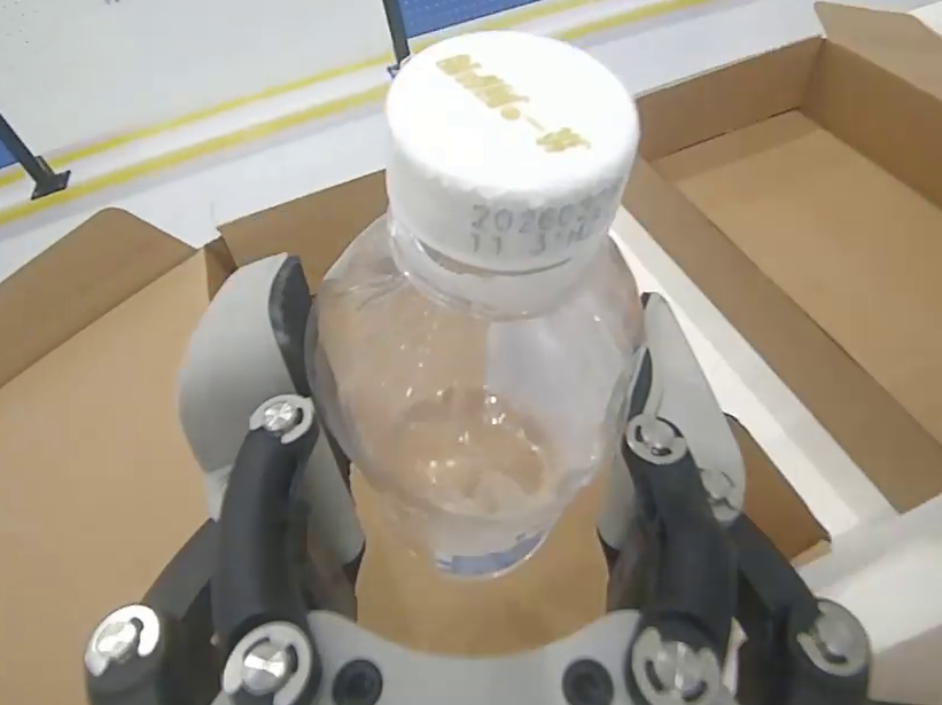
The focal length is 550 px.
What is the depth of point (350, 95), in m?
2.135
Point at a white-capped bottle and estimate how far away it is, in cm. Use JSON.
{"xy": [475, 336], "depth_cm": 9.5}
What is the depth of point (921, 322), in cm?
33.3
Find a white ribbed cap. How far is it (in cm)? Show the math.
Location: (515, 134)
Endpoints: (391, 151), (635, 151)
Span in the image = 635 - 391 = 244 px
Actual span ≈ 3.3 cm
Depth = focal length × actual span / span in the image = 550 × 3.3 / 244 = 7.4 cm
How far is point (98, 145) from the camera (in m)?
2.061
